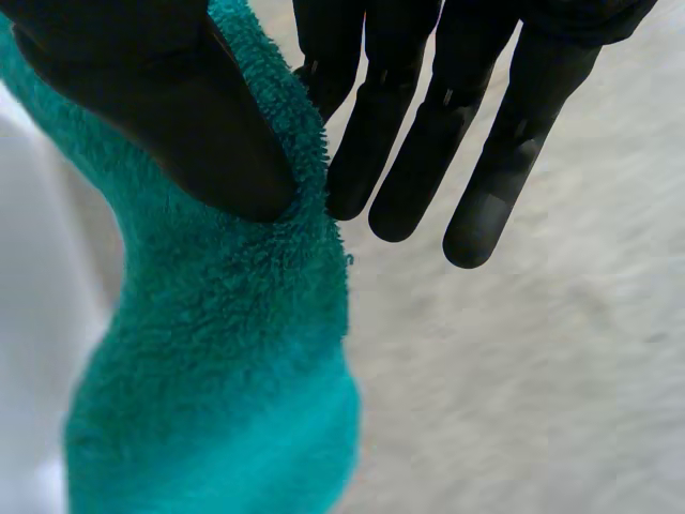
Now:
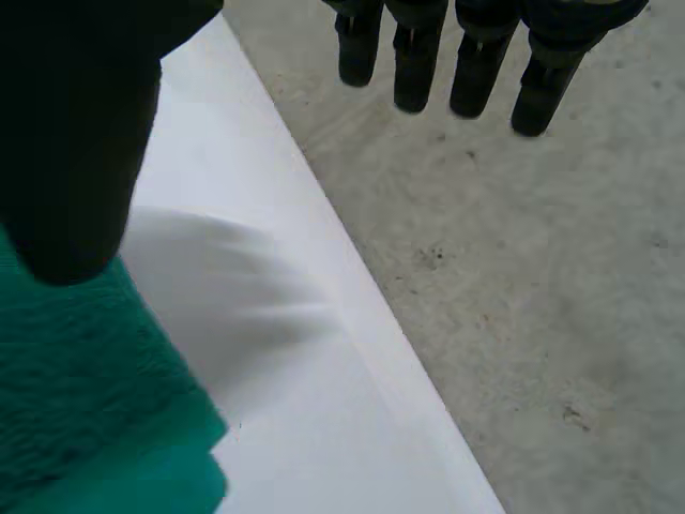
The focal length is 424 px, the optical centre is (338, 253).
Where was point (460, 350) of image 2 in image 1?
out of view
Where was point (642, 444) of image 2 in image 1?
out of view
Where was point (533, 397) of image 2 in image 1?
out of view
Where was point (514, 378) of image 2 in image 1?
out of view
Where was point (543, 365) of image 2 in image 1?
out of view
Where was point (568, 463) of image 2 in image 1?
out of view
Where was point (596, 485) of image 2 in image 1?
out of view
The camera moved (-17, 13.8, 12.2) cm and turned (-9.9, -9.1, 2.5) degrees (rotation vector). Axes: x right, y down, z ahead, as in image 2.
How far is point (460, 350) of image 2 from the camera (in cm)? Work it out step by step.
In image 1: out of view, so can't triangulate
Depth: about 45.7 cm
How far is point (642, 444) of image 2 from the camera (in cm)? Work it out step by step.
In image 1: out of view, so can't triangulate
Depth: about 38.7 cm
